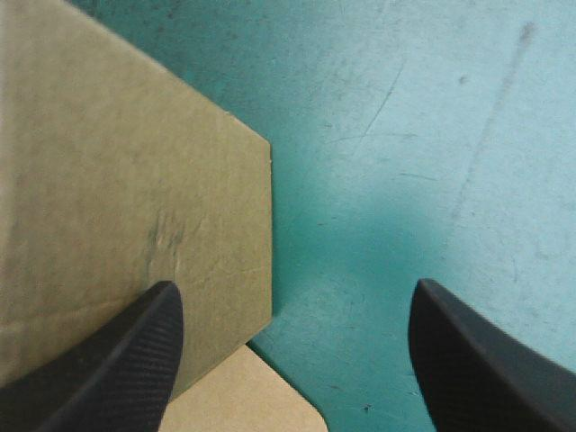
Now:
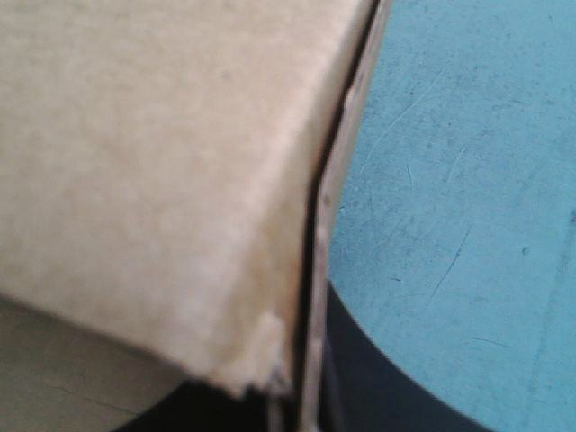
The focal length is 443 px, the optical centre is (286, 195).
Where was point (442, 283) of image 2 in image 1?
[372, 125]
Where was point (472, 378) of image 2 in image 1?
[396, 210]
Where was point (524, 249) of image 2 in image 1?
[462, 78]
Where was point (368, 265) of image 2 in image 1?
[300, 115]
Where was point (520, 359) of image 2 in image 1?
[446, 190]
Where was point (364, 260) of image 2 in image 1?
[295, 111]
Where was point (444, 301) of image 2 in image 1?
[373, 142]
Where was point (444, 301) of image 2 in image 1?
[373, 141]
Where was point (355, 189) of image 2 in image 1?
[286, 36]
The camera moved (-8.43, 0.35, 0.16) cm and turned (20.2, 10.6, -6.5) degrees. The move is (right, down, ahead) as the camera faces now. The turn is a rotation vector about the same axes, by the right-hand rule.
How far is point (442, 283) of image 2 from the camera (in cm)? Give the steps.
In image 1: (372, 125)
Lens distortion: small
Without the rotation = (372, 125) rotated by (-20.2, -10.6, 6.5) degrees = (287, 288)
Disparity in x = 287 - 442 = -155 px
Pixels from centre = 287 - 286 = 1 px
Depth = (focal length * move right - pixels from centre * move ahead) / disparity = (443 * (-8.43) - 1 * 0.16) / (-155) = (-3734.49 - 0.16) / (-155) = -3734.65 / (-155) = 24.1 cm
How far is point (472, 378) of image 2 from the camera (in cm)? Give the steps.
In image 1: (396, 210)
Lens distortion: small
Without the rotation = (396, 210) rotated by (-20.2, -10.6, 6.5) degrees = (305, 381)
Disparity in x = 305 - 472 = -167 px
Pixels from centre = 305 - 286 = 19 px
Depth = (focal length * move right - pixels from centre * move ahead) / disparity = (443 * (-8.43) - 19 * 0.16) / (-167) = (-3734.49 - 3.04) / (-167) = -3737.53 / (-167) = 22.4 cm
